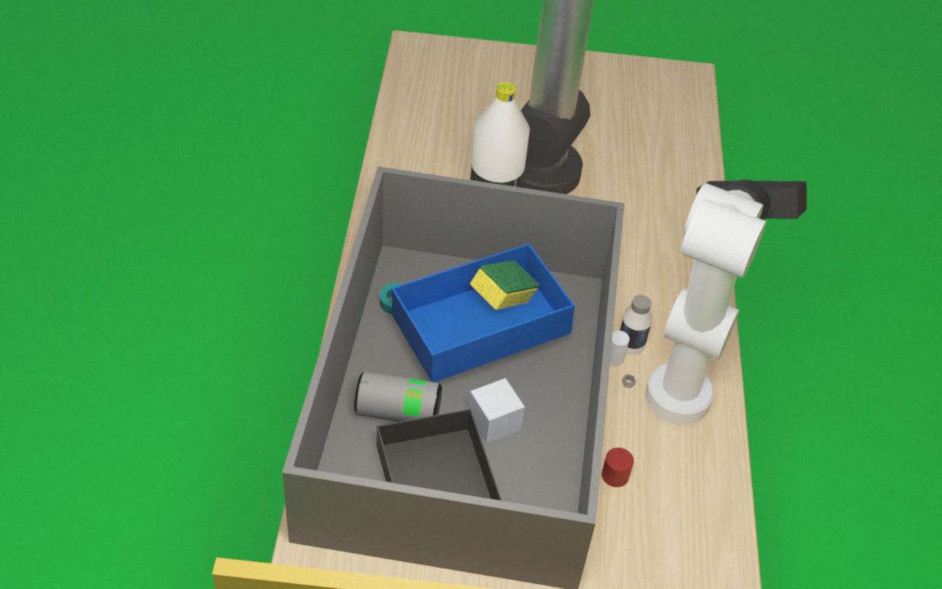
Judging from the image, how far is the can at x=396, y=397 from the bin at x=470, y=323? 0.20m
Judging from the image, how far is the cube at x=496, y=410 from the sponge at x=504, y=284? 0.20m
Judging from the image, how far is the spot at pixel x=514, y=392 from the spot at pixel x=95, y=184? 1.85m
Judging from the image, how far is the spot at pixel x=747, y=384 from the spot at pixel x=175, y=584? 1.40m
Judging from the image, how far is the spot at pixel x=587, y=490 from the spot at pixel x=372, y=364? 0.45m
